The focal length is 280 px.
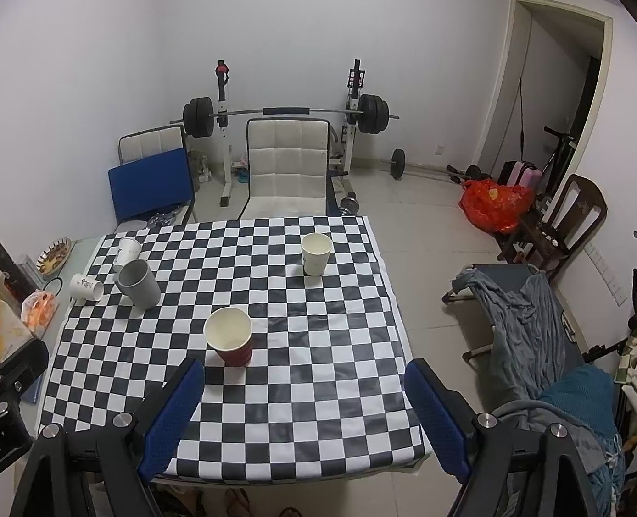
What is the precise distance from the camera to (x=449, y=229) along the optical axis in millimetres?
2163

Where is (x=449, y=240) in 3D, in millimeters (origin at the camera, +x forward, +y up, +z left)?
(2064, 156, -1034)

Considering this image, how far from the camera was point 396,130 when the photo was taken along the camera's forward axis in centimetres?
248.0

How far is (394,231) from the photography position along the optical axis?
2.066 metres

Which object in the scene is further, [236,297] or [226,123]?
[226,123]

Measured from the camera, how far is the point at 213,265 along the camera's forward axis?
2.362ft

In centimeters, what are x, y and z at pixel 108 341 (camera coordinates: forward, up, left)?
(52.8, -19.0, 50.8)

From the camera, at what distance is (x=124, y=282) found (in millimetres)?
558

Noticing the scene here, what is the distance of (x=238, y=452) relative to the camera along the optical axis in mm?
408

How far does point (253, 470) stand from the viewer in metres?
0.387

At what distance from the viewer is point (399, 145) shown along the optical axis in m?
2.600

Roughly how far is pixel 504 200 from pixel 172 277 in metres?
2.358

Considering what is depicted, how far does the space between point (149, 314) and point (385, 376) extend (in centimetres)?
56.9

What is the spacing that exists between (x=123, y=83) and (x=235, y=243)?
1.373 metres

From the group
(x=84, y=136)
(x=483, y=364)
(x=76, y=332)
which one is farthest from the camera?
(x=483, y=364)

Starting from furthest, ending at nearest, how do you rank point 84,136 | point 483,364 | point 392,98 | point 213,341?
point 392,98
point 483,364
point 84,136
point 213,341

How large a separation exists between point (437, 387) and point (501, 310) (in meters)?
1.500

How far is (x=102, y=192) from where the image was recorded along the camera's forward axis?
1.127 meters

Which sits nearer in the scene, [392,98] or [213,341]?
[213,341]

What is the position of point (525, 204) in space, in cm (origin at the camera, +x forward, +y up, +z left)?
(190.8, 50.6, -176.1)

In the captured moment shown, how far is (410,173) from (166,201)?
2336 mm

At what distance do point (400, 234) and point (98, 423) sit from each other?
203.3 centimetres

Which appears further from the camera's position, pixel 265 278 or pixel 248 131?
pixel 248 131
